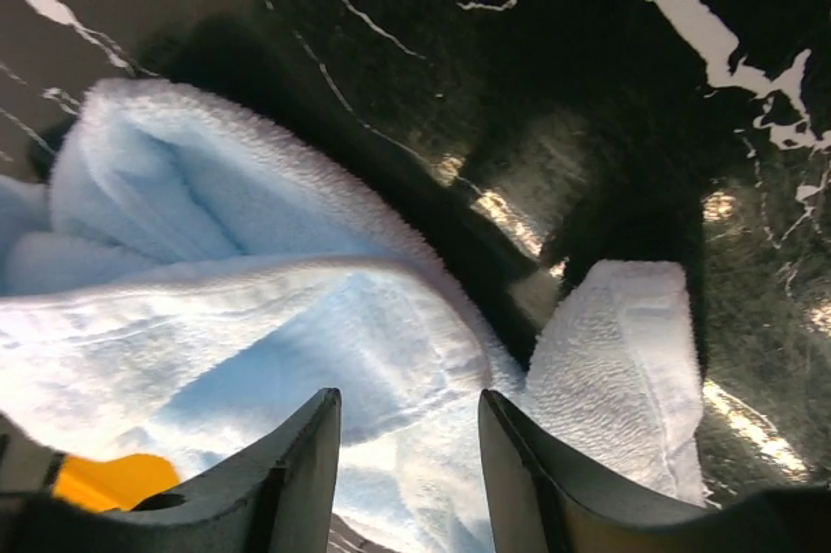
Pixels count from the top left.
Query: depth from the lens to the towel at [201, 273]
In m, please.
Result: about 0.141 meters
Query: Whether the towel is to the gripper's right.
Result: no
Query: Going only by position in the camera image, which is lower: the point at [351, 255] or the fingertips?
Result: the fingertips
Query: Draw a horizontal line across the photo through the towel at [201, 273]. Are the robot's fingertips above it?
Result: no
